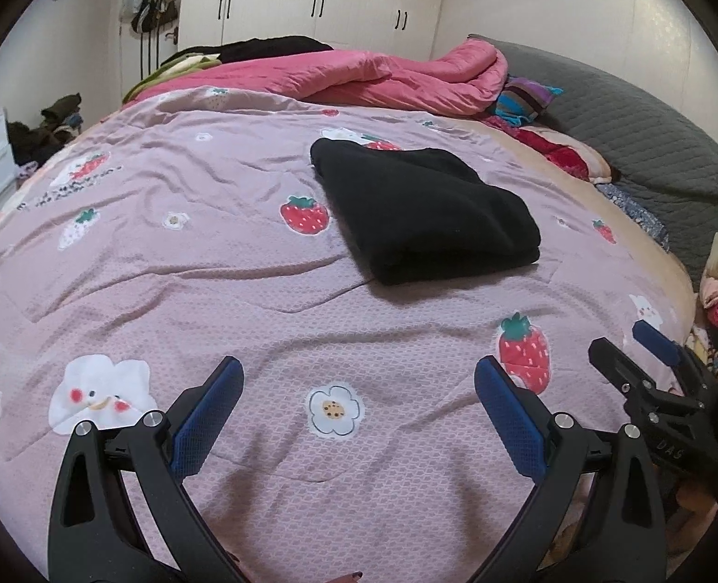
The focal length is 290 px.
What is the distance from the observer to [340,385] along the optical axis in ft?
0.527

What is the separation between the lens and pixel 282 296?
0.690 feet

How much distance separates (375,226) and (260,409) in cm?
15.3

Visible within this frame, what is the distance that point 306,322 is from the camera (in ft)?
0.637

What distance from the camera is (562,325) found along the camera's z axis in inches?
8.40

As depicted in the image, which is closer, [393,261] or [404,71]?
[393,261]

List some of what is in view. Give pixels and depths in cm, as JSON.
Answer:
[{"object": "folded black fleece garment", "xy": [422, 214], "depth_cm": 21.5}, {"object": "wide bed", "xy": [125, 273], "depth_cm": 18.8}]

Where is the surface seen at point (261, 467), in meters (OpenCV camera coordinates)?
(-0.048, 0.088, 0.117)

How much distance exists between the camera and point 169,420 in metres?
0.065

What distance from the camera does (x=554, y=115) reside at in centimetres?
102.8

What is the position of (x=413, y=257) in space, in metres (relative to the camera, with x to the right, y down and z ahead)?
(0.043, -0.027, 0.221)

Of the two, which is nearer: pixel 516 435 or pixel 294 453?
pixel 516 435

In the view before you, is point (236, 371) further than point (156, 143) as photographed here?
No

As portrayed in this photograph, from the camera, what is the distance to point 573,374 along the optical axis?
17.6 cm

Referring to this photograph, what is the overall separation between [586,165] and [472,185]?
98.8 centimetres

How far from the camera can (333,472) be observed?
12.2cm

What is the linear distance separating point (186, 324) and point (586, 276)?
43.5 centimetres

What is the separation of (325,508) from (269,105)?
0.774m
